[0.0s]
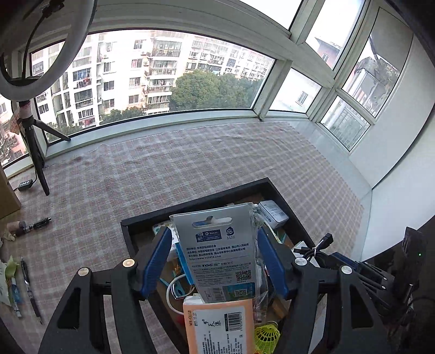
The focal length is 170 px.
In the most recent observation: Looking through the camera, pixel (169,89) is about 445 millimetres away.
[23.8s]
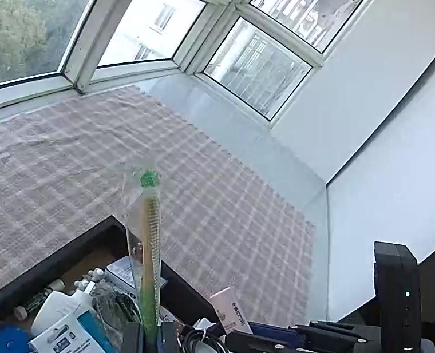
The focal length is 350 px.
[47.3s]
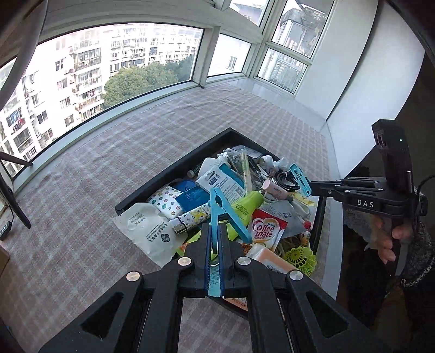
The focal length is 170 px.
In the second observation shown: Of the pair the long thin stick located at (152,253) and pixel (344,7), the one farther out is pixel (344,7).
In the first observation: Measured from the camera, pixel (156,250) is 82 millimetres away.
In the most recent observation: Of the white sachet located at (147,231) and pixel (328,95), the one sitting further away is pixel (328,95).
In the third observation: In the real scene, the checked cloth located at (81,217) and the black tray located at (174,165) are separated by 207 millimetres, point to point.
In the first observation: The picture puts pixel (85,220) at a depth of 253 millimetres.
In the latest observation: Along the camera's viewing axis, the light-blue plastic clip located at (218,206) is 129 millimetres out.
